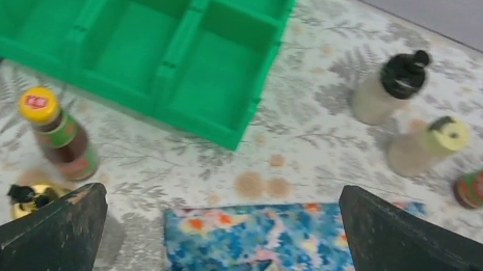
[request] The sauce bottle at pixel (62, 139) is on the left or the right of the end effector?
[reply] I'd say left.
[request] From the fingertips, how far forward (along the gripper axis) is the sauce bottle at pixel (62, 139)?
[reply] Roughly 179 millimeters.
